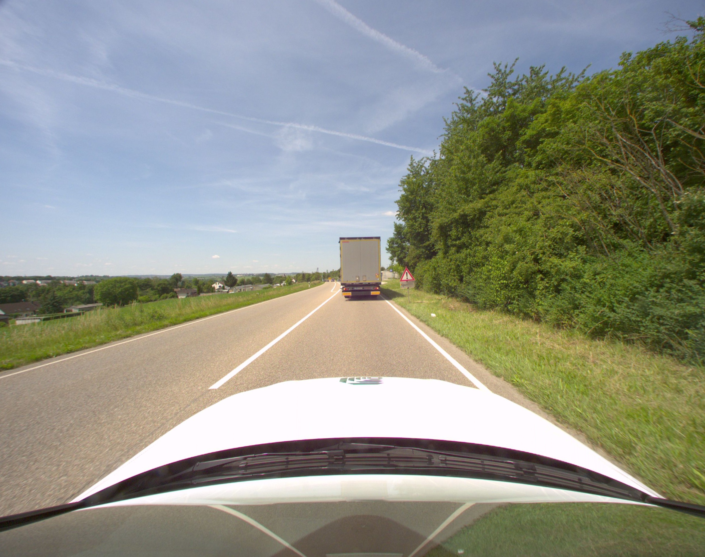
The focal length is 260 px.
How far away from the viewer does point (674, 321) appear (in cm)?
426

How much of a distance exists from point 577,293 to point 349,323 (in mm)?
6006

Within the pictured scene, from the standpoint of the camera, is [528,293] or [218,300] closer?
[528,293]

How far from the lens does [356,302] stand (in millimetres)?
15496

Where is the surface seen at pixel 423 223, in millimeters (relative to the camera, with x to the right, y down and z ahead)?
(5983, -4824, 23959)

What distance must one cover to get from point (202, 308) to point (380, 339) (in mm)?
13647

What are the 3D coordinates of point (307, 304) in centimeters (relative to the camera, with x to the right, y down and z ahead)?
(-282, 155, 1493)

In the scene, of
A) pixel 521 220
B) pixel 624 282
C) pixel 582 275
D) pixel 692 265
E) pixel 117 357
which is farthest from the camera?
pixel 521 220

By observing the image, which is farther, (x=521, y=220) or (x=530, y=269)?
(x=521, y=220)

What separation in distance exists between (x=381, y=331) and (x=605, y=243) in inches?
243

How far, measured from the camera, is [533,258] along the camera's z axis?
8143 millimetres

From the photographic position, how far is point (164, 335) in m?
8.00

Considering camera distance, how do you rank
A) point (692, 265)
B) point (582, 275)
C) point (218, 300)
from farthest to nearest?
point (218, 300), point (582, 275), point (692, 265)

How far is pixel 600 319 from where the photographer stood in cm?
542

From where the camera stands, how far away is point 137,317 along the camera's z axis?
36.1 feet

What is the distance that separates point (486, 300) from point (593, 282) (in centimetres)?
451

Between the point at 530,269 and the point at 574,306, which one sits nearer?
the point at 574,306

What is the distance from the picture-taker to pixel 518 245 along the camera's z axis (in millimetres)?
8288

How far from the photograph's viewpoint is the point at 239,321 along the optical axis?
992 centimetres

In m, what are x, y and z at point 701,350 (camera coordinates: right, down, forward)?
(5.01, 1.06, 3.84)

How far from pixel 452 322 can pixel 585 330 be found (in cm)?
299

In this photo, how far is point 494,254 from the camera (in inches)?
388

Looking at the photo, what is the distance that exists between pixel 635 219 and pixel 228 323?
11833 mm
